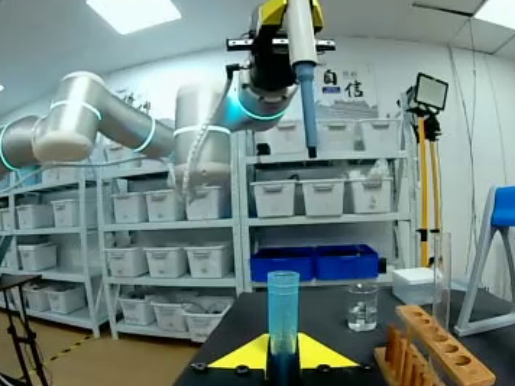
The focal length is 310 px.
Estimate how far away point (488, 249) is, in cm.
45.6
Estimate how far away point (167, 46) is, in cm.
241.1
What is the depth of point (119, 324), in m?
2.204
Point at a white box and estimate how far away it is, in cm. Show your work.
Position in the image: (323, 193)
Opposite edges: (304, 197), (342, 197)
Span in pixels = 342 - 304 = 38 px
True span: about 24.0 cm
Depth = focal length * true span / span in pixels = 310 * 24.0 / 38 = 195.8 cm
